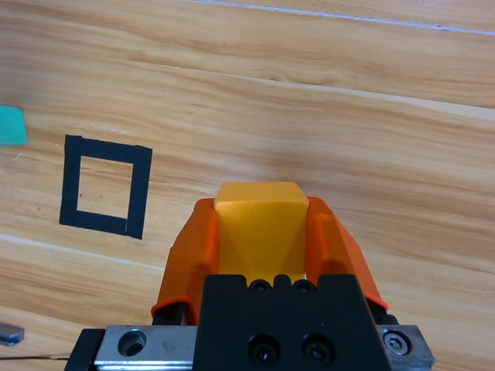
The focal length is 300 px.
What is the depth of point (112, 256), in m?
0.35
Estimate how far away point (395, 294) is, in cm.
31.5
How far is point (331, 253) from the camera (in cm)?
10.5
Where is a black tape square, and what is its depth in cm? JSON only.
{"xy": [78, 147], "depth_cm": 33.6}
